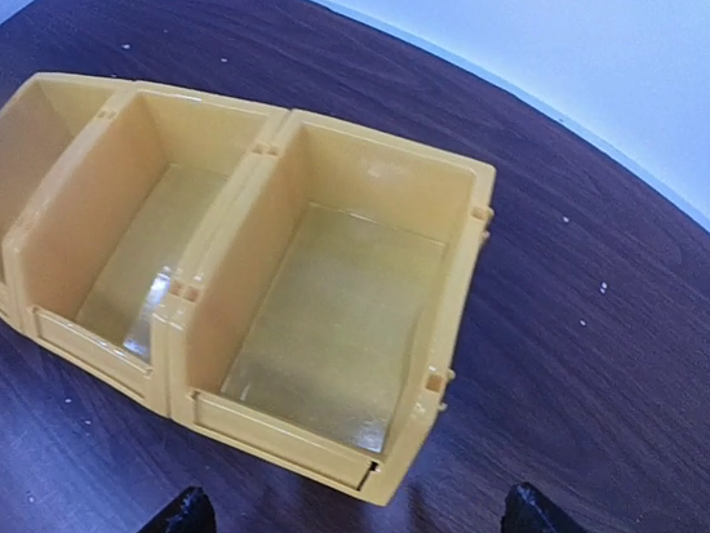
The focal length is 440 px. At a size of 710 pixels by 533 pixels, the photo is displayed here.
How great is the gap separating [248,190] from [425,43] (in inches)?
12.07

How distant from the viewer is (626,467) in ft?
0.729

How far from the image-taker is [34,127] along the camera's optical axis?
0.278 meters

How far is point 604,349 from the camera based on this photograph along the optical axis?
259 millimetres

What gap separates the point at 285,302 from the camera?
0.879ft

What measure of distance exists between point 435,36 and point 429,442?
38.2 cm

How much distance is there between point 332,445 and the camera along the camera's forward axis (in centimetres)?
19.2

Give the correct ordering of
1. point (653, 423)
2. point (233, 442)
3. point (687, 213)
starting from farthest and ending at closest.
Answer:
point (687, 213), point (653, 423), point (233, 442)

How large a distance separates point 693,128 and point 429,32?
0.901ft

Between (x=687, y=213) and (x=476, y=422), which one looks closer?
(x=476, y=422)

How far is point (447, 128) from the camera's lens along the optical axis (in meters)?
0.342

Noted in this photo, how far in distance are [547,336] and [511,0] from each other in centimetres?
28.9

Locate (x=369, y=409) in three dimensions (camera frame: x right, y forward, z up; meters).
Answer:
(0.008, 0.240, -0.081)

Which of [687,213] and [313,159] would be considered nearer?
[313,159]

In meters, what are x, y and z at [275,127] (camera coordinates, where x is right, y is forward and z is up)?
(-0.044, 0.236, 0.078)

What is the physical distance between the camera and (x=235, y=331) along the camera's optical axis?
23.8 cm

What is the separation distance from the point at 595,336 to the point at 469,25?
30.7 cm

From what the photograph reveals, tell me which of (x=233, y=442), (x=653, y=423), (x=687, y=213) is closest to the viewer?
(x=233, y=442)

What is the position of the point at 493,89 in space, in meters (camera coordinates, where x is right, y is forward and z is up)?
(0.127, 0.367, 0.163)

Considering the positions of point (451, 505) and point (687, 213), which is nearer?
point (451, 505)

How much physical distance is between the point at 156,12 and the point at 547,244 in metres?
0.503

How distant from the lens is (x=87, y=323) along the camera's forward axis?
0.257m

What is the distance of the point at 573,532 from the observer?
64 mm
